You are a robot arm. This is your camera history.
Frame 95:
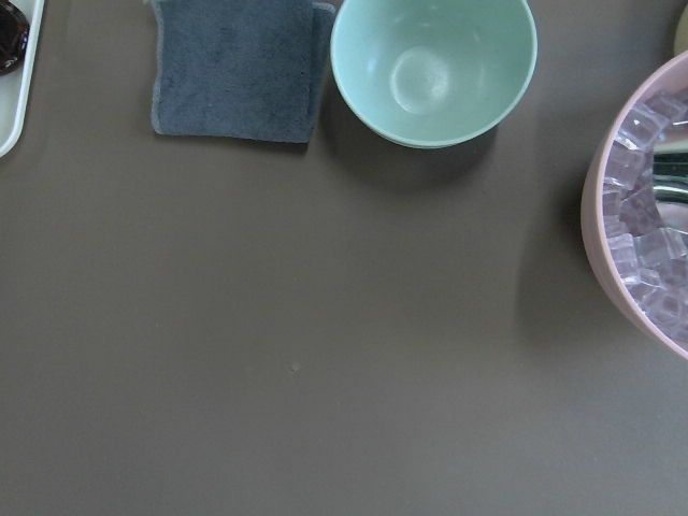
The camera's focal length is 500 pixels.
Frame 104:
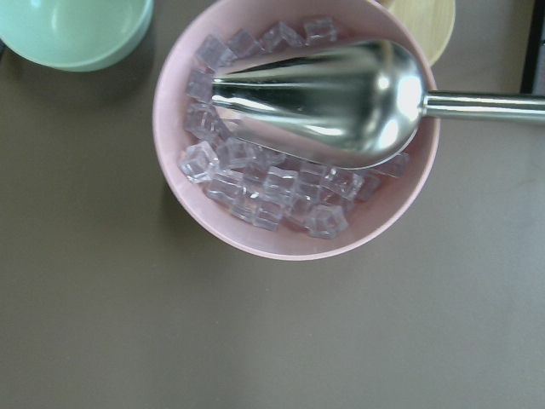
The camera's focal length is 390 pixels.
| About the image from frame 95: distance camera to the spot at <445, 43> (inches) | 15.1 |
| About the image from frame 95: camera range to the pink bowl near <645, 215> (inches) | 13.1 |
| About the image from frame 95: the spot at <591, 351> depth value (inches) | 14.3 |
